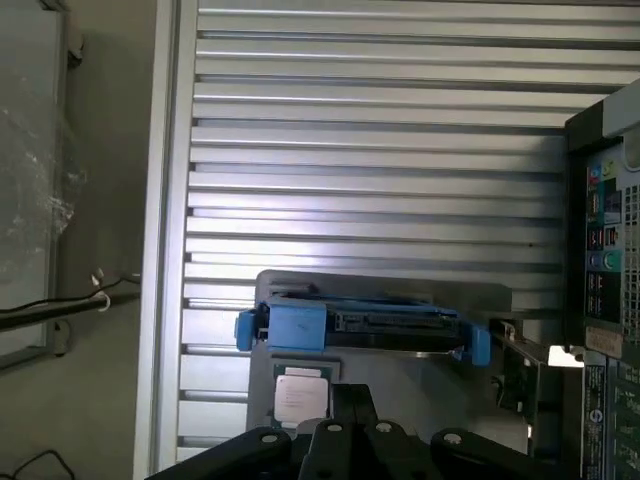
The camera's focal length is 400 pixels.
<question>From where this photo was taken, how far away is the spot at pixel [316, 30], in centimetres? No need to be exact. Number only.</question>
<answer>35</answer>
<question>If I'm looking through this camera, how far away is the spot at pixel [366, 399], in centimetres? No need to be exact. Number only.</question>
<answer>13</answer>
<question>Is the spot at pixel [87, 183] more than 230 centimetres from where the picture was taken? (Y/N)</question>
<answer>N</answer>
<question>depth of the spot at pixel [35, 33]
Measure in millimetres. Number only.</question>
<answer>1129</answer>
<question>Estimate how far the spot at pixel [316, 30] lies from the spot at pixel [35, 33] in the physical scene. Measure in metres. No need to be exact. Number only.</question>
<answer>1.21</answer>
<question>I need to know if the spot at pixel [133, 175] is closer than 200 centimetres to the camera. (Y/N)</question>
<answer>Y</answer>
